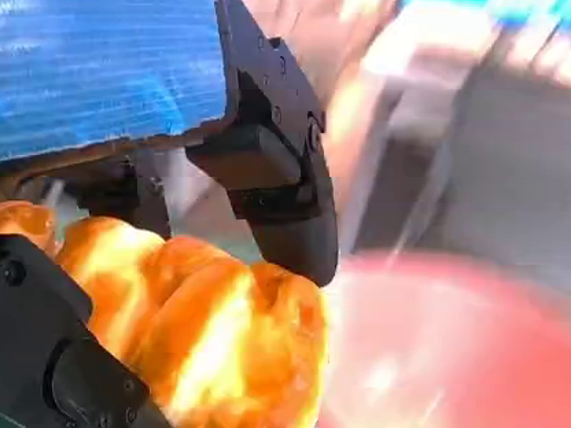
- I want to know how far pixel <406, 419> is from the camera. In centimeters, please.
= 33.7
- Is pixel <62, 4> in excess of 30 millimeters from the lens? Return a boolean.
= True
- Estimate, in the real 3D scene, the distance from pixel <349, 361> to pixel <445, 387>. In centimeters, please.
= 7.5
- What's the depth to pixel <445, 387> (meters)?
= 0.353
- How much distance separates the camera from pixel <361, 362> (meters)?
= 0.330
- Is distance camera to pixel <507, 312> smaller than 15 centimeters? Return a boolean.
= False
